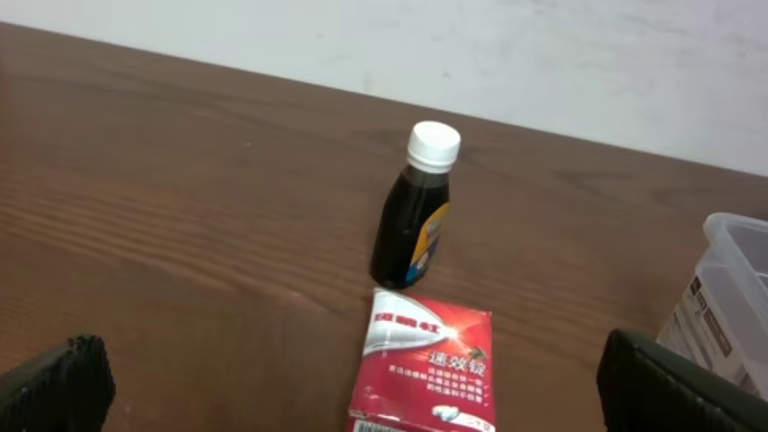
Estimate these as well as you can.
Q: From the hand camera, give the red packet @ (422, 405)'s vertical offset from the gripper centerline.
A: Down 5.0 inches.
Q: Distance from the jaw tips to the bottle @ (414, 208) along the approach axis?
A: 8.2 inches.
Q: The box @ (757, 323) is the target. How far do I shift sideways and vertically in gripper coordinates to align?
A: Right 7.9 inches; down 3.9 inches.
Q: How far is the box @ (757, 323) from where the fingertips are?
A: 9.9 inches.
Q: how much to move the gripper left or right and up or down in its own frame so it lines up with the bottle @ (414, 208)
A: Right 1.7 inches; down 3.4 inches.
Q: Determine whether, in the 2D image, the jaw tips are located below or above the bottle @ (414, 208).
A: Below.
